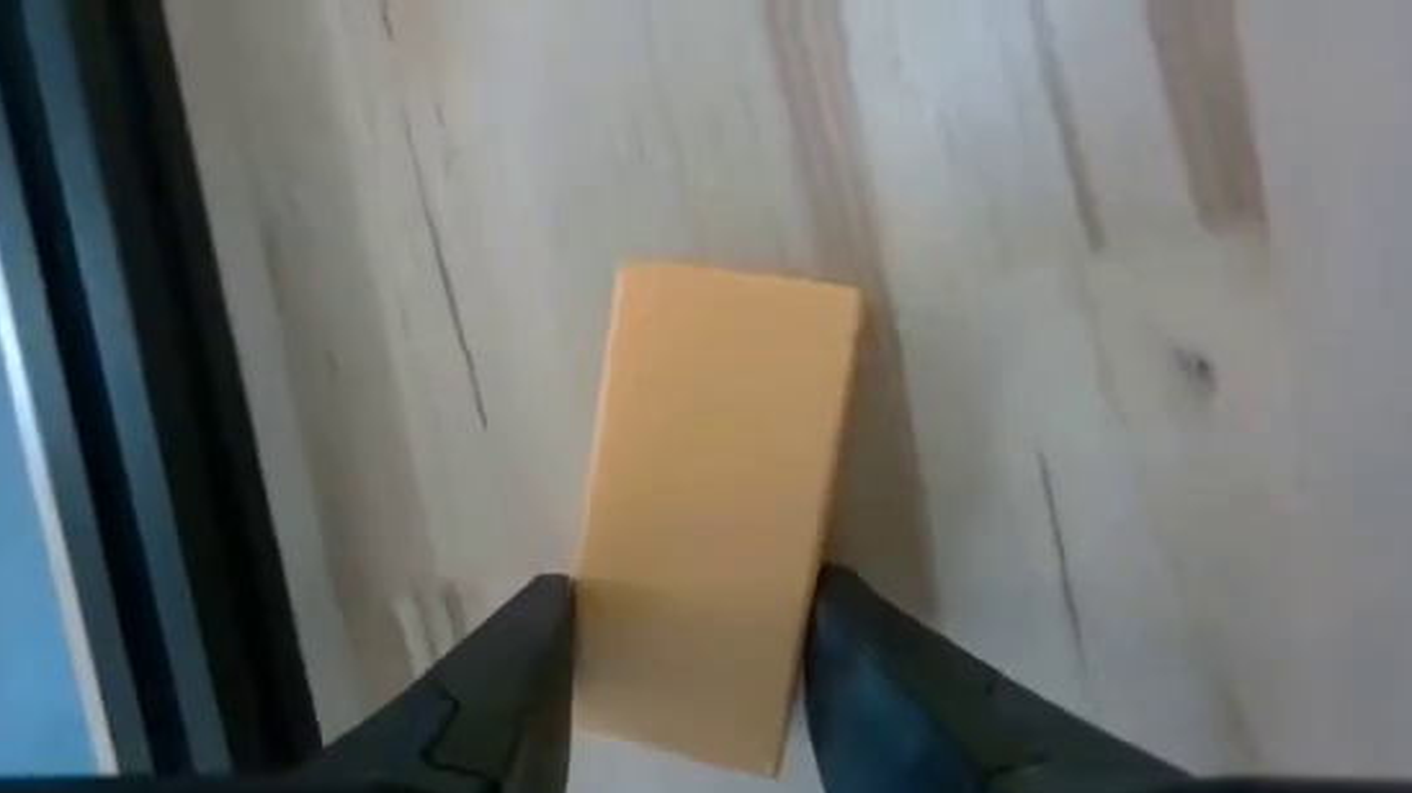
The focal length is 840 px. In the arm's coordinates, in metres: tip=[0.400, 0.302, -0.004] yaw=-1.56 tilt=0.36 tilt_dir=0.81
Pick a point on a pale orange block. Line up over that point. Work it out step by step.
Pale orange block: pixel (720, 490)
Going straight down, the gripper lands at: (693, 616)
Gap right in the image: about 0.005 m
Gap up in the image: about 0.019 m
Image right, in the arm's axes = (cos(yaw), sin(yaw)) = (cos(-1.56), sin(-1.56)) = (0.011, -1.000)
Image up, in the arm's axes = (-sin(yaw), cos(yaw)) = (1.000, 0.011)
Move = gap right * image right + gap up * image up = 0.005 * (0.011, -1.000) + 0.019 * (1.000, 0.011) = (0.019, -0.005) m
Goal = tip + move = (0.400, 0.302) + (0.019, -0.005) = (0.419, 0.297) m
Length of the move = sqrt(0.019^2 + (-0.005)^2) = 0.01965 m
Already lined up (within 0.02 m)? 0.01965 < 0.02, so yes
